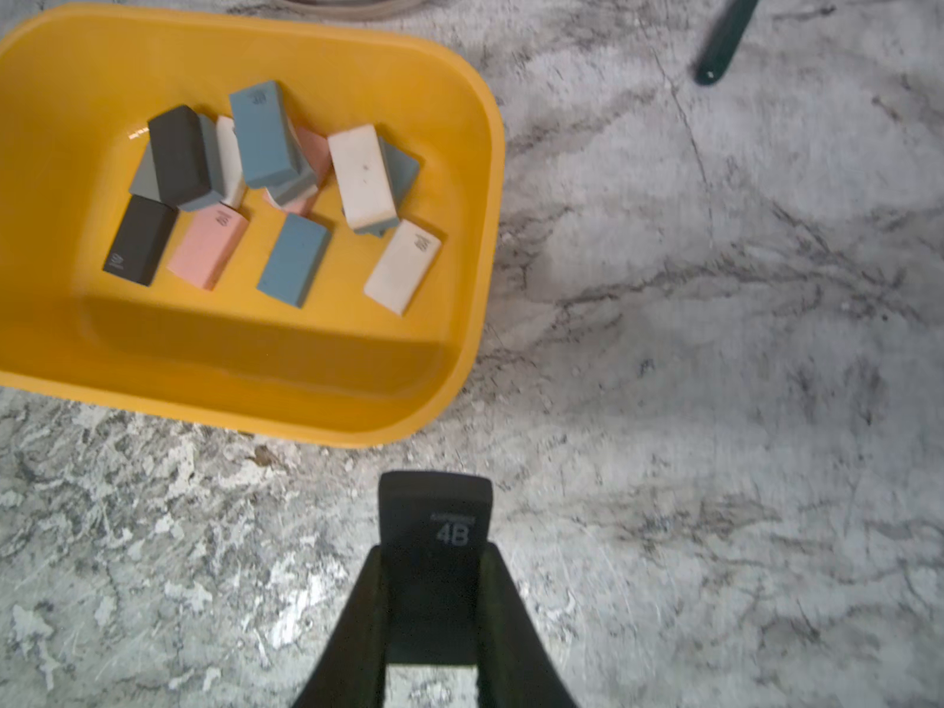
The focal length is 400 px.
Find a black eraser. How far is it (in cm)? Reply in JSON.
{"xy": [436, 509], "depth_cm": 8.2}
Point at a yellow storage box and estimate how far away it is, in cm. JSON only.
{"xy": [35, 379], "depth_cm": 16.2}
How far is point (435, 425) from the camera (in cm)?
21.6
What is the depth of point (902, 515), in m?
0.20
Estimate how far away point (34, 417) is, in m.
0.23
